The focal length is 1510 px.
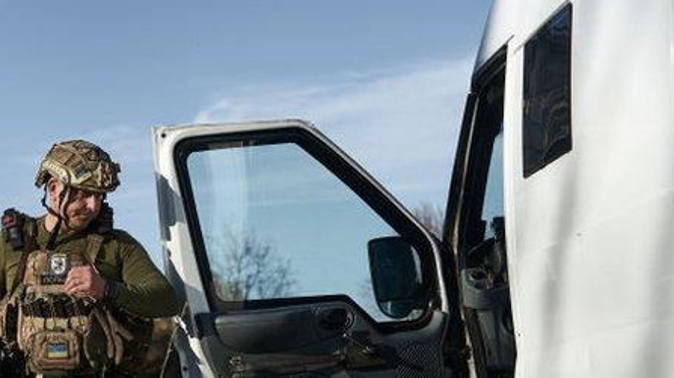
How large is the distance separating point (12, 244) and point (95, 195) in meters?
0.38

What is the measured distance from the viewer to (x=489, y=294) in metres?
5.50

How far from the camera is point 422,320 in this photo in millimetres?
5874

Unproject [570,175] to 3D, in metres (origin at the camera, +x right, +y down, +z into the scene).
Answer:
(0.66, -0.04, 4.37)

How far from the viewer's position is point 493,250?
18.5ft

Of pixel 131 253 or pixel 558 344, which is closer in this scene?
pixel 558 344

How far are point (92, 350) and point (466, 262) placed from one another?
147 centimetres

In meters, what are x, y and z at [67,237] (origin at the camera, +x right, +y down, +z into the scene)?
(-1.04, 0.18, 5.76)

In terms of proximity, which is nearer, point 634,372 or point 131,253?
point 634,372

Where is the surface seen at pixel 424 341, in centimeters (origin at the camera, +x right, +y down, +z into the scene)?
(34, 59, 582)

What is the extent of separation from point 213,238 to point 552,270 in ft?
5.48

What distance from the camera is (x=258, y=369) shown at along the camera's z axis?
566 cm

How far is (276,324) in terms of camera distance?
224 inches

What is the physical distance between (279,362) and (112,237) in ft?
2.67

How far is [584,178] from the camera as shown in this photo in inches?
167

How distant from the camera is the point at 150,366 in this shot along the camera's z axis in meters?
6.55

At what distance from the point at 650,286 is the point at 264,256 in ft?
7.40

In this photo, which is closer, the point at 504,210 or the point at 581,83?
the point at 581,83

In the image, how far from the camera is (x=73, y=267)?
5633 millimetres

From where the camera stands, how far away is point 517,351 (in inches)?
197

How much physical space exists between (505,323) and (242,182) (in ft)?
3.78
